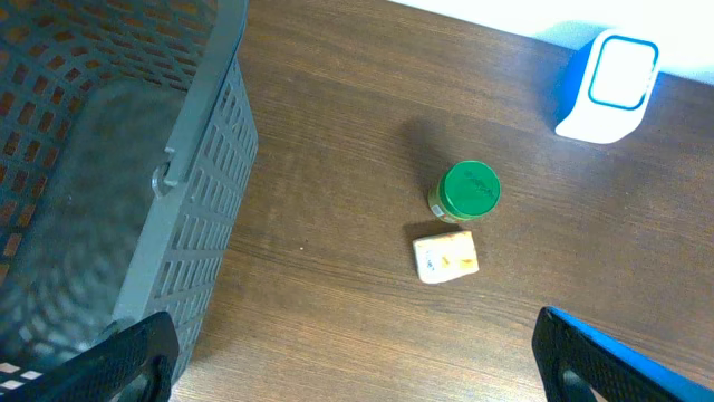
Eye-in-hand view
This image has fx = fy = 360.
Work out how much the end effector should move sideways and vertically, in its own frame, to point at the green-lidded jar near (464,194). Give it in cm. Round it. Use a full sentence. The sideways and vertical offset from the gripper's axis to the green-lidded jar near (464,194) is 12 cm to the right and 10 cm down.
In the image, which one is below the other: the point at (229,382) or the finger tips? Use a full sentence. The point at (229,382) appears below the finger tips in the image.
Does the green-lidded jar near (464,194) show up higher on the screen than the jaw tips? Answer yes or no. Yes.
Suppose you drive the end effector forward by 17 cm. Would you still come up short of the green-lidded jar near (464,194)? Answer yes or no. Yes.
